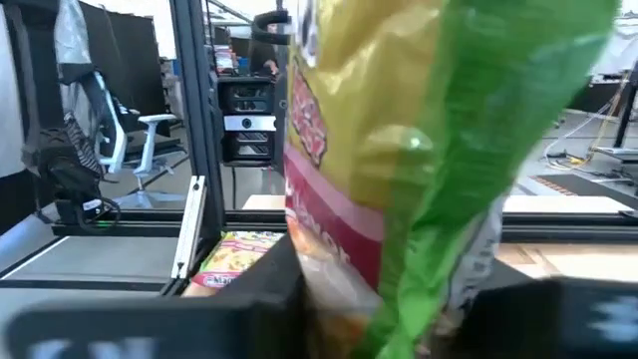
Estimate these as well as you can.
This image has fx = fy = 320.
(1) Going by depth from the camera, is pixel (183, 92) the nearer one relative to pixel (386, 205)? True or false?
Solution: False
(2) Which is closer to the camera if you compare pixel (298, 143) and pixel (46, 128)?
Solution: Pixel (298, 143)
(3) Pixel (260, 272) is less than 5 centimetres from camera, true? True or false?
Solution: False
(4) For this image, determine the depth of pixel (351, 164). Roughly is fine. Say it as you would aloud.
Solution: Six centimetres
(5) Give the 3D distance separating pixel (260, 272) and pixel (386, 205). Roughly is fine. Say it as you would aloud.
Solution: Three centimetres
(6) How far is pixel (395, 328) from me, looking through this camera? Roughly is fine. Say it as you would aloud.
Solution: Six centimetres
